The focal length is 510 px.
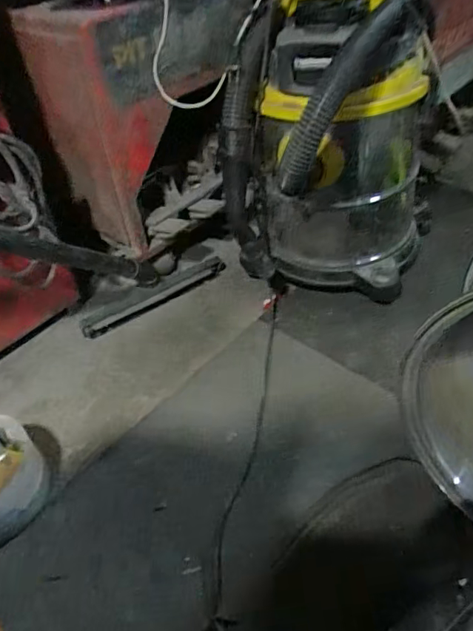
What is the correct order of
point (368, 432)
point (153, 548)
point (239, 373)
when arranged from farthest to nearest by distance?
point (239, 373), point (368, 432), point (153, 548)

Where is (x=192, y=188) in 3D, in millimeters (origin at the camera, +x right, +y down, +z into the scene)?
(-94, -274, 1103)

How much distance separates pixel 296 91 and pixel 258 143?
0.13 meters

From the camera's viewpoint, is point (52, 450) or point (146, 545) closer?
point (146, 545)

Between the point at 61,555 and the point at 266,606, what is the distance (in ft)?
0.88

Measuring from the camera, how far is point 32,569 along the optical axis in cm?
65.4

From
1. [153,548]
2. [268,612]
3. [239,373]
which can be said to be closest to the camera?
[268,612]

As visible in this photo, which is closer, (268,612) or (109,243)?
(268,612)

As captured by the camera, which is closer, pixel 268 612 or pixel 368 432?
pixel 268 612

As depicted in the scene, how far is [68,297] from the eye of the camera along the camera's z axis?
1.01 meters

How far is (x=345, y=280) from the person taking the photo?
924mm

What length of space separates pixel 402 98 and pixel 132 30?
1.419 ft

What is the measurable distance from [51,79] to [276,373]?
2.023 feet

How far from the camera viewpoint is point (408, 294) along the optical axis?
912 millimetres

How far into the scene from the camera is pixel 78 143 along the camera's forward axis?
3.099 ft

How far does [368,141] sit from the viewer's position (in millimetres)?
771

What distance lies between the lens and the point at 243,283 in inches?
40.28

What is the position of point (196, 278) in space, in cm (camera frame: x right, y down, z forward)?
(-8.0, -7.5, 103.5)

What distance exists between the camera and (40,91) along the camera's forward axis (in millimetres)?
888

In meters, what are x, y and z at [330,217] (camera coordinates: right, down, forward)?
(0.155, -0.161, 0.840)

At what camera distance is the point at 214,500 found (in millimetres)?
686

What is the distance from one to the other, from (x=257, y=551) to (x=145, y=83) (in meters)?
0.69

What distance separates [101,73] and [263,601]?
2.550 ft
